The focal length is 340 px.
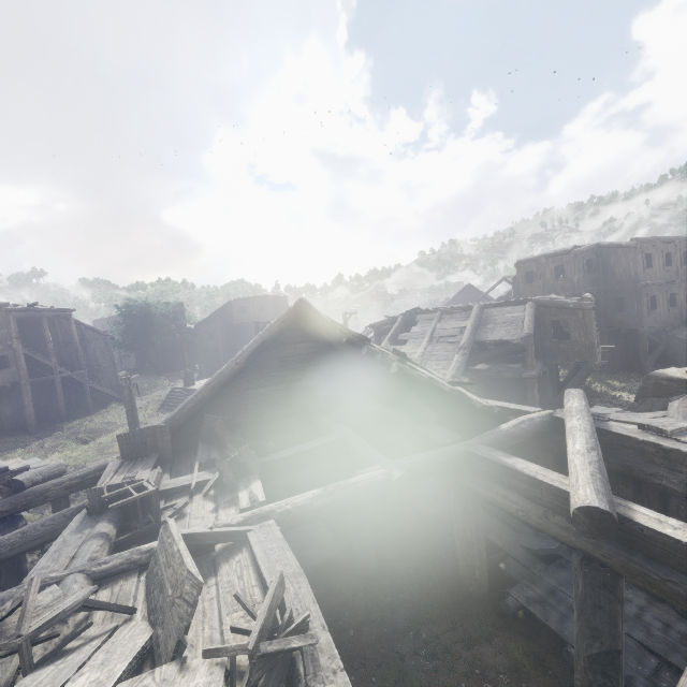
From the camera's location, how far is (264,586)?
3674 mm

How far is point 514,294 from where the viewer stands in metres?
30.1

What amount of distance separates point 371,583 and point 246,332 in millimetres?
40092

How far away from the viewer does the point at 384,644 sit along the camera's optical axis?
6.35m

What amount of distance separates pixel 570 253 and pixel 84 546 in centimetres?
2774

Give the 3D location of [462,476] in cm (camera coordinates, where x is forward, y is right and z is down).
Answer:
(645, 223, 249)

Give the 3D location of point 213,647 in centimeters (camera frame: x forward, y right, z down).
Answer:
(250, -95, 222)

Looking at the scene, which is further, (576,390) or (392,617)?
(576,390)

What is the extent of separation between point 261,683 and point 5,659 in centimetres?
260

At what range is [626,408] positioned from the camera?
16.9 meters

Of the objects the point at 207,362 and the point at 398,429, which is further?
the point at 207,362

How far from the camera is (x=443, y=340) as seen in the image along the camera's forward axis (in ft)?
56.5

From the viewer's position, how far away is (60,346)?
30672 millimetres

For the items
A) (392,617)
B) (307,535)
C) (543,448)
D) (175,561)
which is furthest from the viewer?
(307,535)

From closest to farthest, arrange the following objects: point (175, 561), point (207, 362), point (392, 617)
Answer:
point (175, 561)
point (392, 617)
point (207, 362)

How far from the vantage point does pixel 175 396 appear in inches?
1126

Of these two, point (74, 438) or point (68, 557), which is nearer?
point (68, 557)

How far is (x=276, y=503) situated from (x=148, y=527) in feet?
6.46

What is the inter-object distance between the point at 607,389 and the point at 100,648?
23559 millimetres

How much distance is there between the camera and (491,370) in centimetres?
1600

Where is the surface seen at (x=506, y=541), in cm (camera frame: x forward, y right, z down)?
(817, 387, 471)

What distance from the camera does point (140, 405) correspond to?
3145 cm

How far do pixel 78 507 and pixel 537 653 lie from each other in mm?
8182
